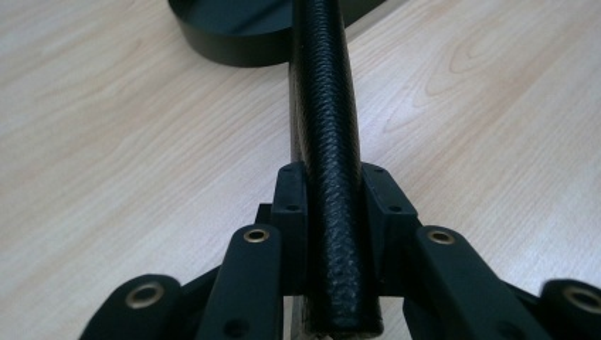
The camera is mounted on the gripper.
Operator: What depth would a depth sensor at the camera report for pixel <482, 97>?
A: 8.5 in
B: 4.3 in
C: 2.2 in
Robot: A
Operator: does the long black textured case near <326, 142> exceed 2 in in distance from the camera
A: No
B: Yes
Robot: B
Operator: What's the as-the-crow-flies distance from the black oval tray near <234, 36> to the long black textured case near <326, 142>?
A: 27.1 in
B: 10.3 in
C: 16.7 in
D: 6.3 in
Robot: D
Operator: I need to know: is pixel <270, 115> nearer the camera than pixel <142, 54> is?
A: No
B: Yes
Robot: B
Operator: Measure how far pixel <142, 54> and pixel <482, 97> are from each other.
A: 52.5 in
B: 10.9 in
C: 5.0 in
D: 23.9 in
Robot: B
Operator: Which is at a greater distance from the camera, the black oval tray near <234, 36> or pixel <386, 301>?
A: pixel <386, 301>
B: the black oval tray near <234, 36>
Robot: B
